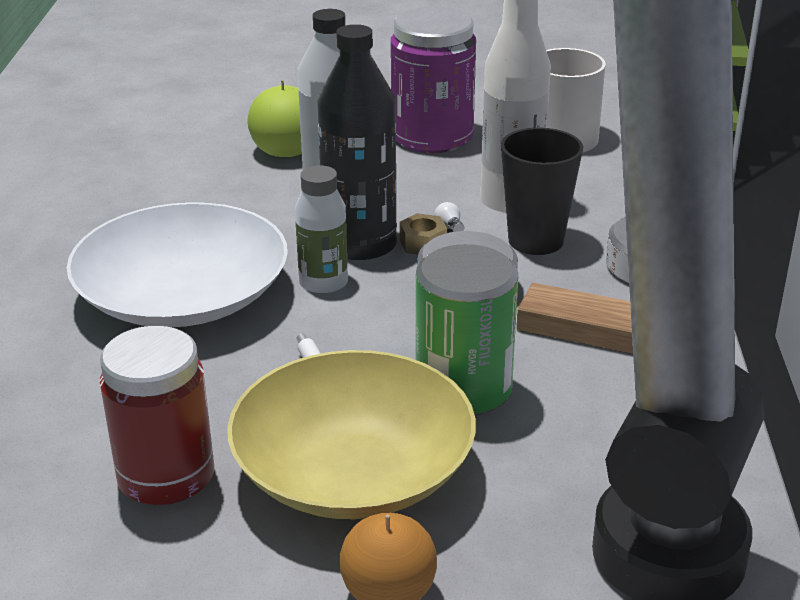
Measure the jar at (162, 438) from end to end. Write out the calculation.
Actual span ≈ 12.0 cm
Endpoints: (143, 327), (173, 502)
Span in the image = √((173 − 143)² + (502 − 327)²) = 178 px
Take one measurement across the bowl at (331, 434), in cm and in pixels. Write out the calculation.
Actual span ≈ 16.7 cm
Endpoints: (228, 434), (474, 434)
Span in the image = 474 − 228 = 246 px
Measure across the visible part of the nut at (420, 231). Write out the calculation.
Actual span ≈ 4.4 cm
Endpoints: (401, 241), (442, 221)
Span in the image = √((442 − 401)² + (241 − 221)²) = 46 px
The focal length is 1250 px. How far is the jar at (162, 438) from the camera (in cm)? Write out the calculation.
Distance = focal length × actual span ÷ span in the image = 1250 × 12.0 ÷ 178 = 84.3 cm
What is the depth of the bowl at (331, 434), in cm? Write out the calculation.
Distance = focal length × actual span ÷ span in the image = 1250 × 16.7 ÷ 246 = 84.9 cm
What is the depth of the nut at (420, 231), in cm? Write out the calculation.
Distance = focal length × actual span ÷ span in the image = 1250 × 4.4 ÷ 46 = 119.6 cm
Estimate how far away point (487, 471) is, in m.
0.88
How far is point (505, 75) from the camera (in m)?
1.11
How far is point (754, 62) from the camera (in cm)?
313.4
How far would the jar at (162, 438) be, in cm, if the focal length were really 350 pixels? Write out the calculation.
Distance = focal length × actual span ÷ span in the image = 350 × 12.0 ÷ 178 = 23.6 cm
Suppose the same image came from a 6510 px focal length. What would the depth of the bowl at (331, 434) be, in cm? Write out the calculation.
Distance = focal length × actual span ÷ span in the image = 6510 × 16.7 ÷ 246 = 441.9 cm
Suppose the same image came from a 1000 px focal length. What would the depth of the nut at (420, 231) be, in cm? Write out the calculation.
Distance = focal length × actual span ÷ span in the image = 1000 × 4.4 ÷ 46 = 95.7 cm
